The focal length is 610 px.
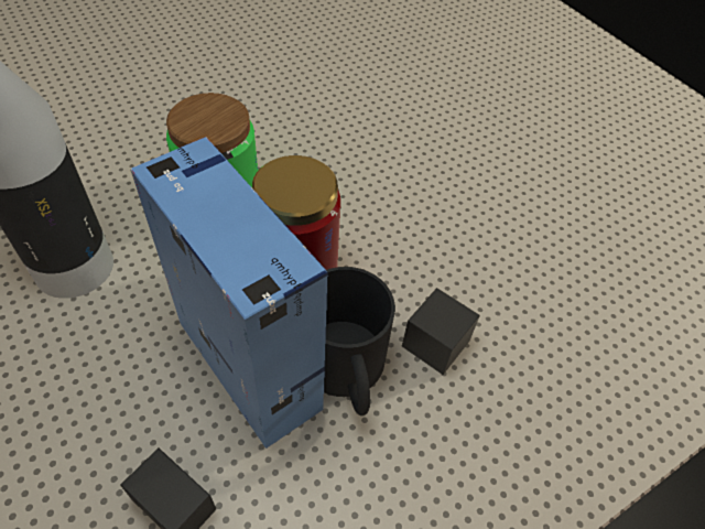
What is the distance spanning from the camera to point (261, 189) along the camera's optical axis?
1.640 ft

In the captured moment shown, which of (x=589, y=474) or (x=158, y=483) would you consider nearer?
(x=158, y=483)

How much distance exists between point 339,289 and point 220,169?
0.17 m

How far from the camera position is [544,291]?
0.62 meters

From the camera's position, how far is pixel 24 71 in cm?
79.7

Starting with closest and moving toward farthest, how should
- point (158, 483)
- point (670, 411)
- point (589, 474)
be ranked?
1. point (158, 483)
2. point (589, 474)
3. point (670, 411)

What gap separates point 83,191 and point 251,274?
0.834 ft

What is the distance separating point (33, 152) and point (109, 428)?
0.23m

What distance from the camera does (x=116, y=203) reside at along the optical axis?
66.5cm

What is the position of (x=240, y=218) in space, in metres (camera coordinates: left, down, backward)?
(0.072, -0.030, -0.392)

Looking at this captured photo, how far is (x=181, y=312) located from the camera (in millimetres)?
536

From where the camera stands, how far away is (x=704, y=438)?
1.750ft

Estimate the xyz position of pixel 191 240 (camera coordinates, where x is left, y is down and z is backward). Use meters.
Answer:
(0.101, -0.015, -0.379)

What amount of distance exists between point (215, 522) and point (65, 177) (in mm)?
302

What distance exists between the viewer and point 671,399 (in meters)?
0.56

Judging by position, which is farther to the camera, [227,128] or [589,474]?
[227,128]

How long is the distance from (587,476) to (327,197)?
0.32 meters

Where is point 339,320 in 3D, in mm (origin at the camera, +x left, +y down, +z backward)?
(12, 53, -580)

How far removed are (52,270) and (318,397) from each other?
27.1 cm

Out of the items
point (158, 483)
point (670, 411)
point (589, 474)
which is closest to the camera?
point (158, 483)

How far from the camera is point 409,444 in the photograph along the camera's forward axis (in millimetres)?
516

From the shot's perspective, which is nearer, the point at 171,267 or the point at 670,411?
the point at 171,267

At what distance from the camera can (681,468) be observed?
136.8cm
